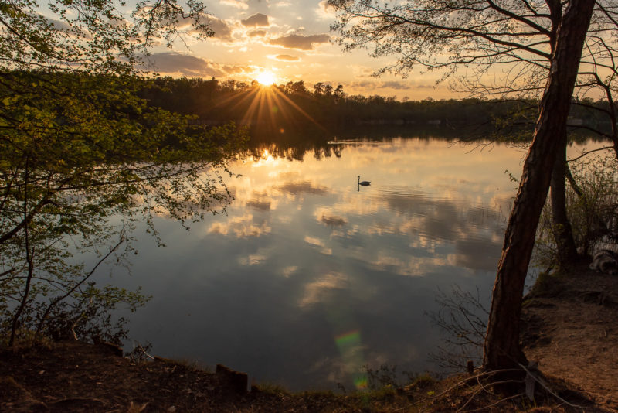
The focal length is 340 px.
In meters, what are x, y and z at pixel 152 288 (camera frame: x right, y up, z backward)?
(-4.62, -2.43, -10.02)

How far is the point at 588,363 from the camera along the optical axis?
225 inches

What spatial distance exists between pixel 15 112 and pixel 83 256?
23.1ft

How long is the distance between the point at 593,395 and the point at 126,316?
366 inches

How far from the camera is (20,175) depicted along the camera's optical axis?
530 cm

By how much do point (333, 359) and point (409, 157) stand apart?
35533mm

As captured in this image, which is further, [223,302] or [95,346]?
[223,302]

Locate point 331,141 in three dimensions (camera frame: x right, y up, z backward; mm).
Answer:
(3872, 10961, -57625)

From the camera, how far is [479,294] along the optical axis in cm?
970

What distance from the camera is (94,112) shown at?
22.3ft

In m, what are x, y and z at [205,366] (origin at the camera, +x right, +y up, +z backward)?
(-2.07, -3.17, -6.75)

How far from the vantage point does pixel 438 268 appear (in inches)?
451

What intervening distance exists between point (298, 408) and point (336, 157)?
3608 centimetres

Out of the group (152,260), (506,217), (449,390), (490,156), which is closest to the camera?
(449,390)

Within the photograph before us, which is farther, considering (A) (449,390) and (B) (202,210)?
(B) (202,210)

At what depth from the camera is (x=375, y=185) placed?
25406mm

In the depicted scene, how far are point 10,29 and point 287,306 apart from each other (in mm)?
7818

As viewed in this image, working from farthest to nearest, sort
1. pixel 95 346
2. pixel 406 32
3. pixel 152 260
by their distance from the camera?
pixel 152 260
pixel 406 32
pixel 95 346

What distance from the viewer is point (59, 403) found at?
4.32 m

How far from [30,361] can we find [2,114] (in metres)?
3.79

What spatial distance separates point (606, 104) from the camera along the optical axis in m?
9.83

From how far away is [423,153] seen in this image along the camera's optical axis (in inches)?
1711
